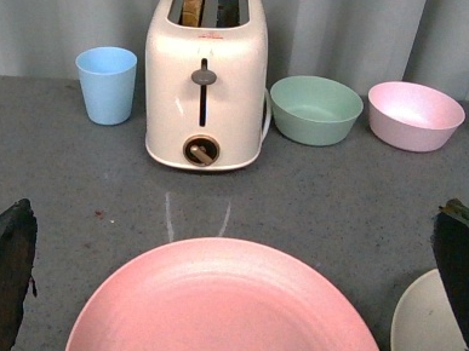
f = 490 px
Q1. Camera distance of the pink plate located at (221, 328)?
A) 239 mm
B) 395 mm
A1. B) 395 mm

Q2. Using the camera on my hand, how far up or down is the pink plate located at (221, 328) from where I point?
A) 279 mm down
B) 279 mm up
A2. A) 279 mm down

